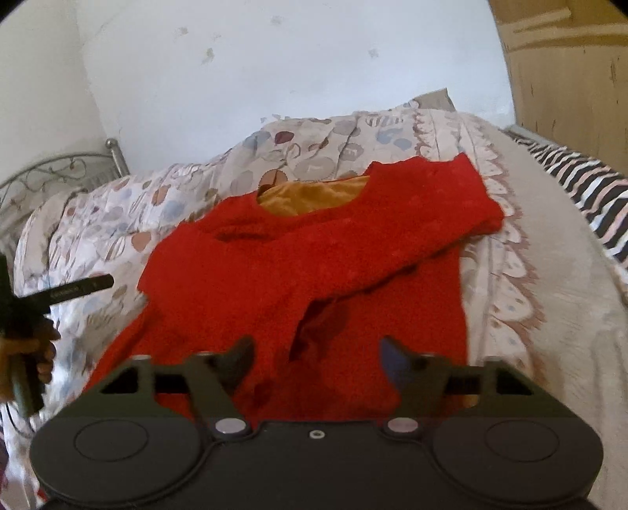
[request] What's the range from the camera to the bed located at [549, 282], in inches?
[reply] I'd say 6.8 in.
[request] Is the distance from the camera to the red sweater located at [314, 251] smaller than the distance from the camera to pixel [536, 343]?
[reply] no
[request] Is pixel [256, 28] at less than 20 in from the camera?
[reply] no
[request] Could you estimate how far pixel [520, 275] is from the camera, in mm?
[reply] Pixel [520, 275] sits about 187 mm away.
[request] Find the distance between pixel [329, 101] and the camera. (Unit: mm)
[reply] Maybe 1168 mm.
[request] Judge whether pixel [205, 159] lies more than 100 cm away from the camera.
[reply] yes
